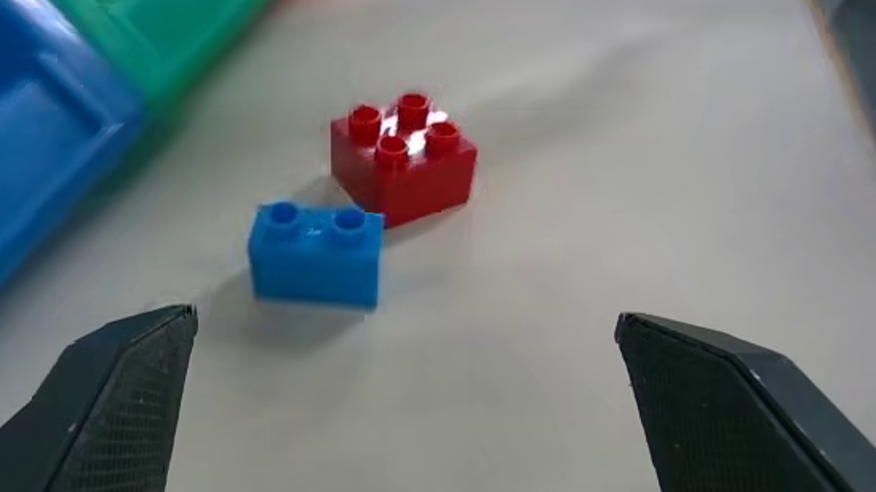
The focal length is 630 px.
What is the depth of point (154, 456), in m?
0.082
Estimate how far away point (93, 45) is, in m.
0.178
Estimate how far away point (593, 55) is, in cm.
25.3
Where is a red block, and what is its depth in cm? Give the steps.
Pixel: (405, 162)
Endpoints: (335, 179), (465, 138)
Apparent size = sqrt((465 - 335)^2 + (179 - 138)^2) = 136 px
Physical size ≈ 4.3 cm
Depth = focal length * physical size / apparent size = 630 * 4.3 / 136 = 19.9 cm
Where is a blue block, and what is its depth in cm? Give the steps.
Pixel: (312, 256)
Endpoints: (248, 248), (378, 259)
Apparent size = sqrt((378 - 248)^2 + (259 - 248)^2) = 130 px
Physical size ≈ 3.3 cm
Depth = focal length * physical size / apparent size = 630 * 3.3 / 130 = 16.0 cm
